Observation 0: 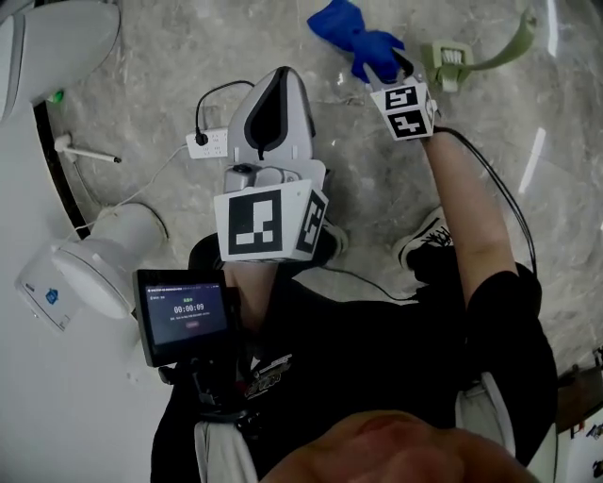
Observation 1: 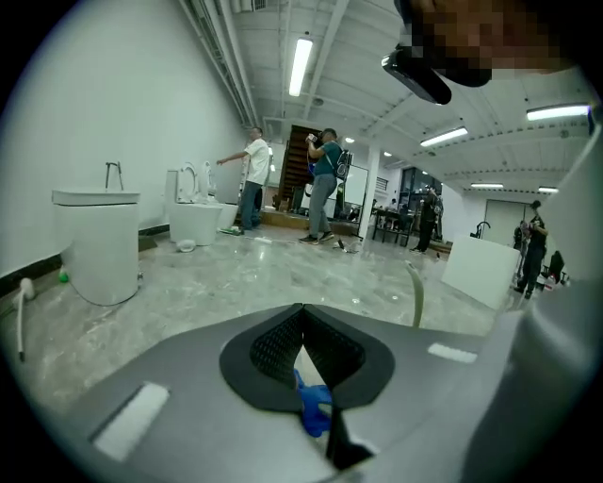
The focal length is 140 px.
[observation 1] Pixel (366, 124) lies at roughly 2.19 metres from the camera.
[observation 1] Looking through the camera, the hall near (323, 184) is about 1.66 metres away.
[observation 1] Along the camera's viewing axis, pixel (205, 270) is 0.79 metres out.
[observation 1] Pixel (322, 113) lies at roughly 2.21 metres from the camera.
